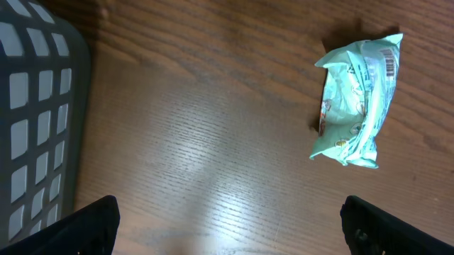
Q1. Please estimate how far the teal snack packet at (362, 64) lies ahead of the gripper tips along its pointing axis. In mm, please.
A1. 116 millimeters.

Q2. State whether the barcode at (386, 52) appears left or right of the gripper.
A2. Right.

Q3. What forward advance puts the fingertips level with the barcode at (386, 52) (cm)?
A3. 12.9 centimeters.

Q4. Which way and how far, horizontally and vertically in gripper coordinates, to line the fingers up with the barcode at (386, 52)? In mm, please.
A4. 133 millimeters to the right, 45 millimeters up.

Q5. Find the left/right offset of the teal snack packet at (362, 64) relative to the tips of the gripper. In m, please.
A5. 0.107 meters to the right.

